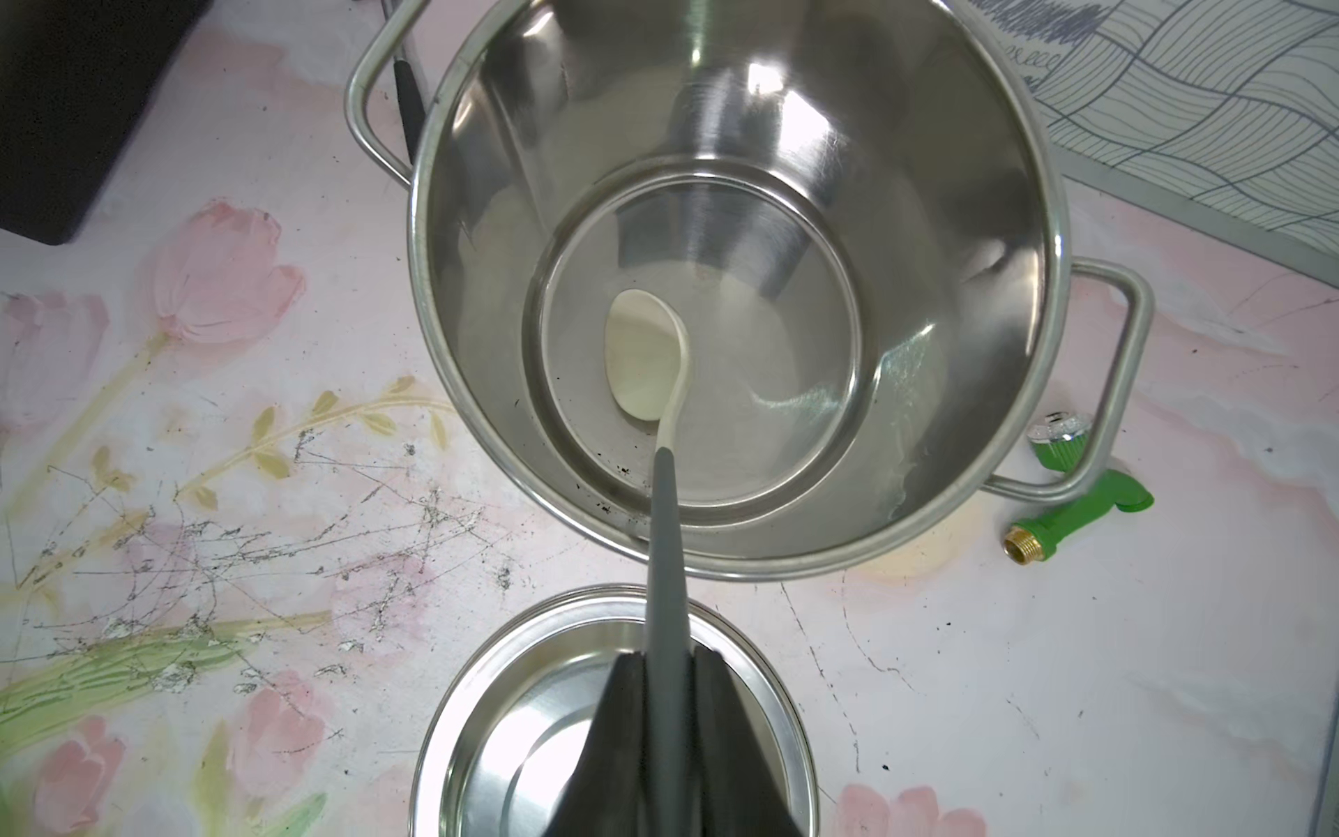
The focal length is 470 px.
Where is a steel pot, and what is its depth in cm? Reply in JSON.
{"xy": [788, 164], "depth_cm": 33.3}
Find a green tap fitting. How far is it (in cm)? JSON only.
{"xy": [1057, 437], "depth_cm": 31.9}
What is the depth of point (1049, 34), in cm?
33.0
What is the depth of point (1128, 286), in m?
0.184
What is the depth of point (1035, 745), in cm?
32.2
